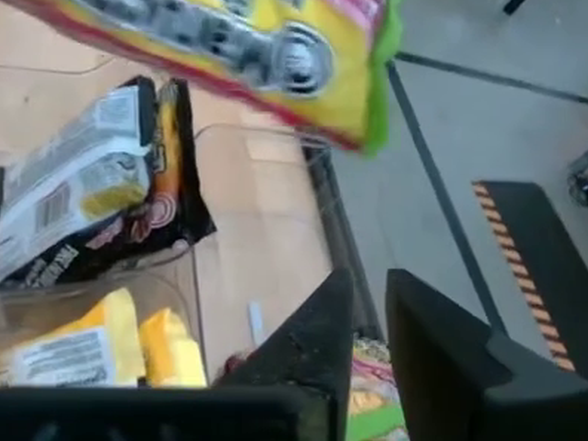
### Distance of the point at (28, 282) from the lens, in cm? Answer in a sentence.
In camera coordinates, the point at (28, 282) has a depth of 31.7 cm.

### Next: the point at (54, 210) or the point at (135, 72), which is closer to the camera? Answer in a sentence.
For the point at (54, 210) versus the point at (135, 72), closer to the camera is the point at (54, 210).

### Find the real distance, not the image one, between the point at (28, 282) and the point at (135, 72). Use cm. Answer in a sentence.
The vector from the point at (28, 282) to the point at (135, 72) has a length of 25.7 cm.

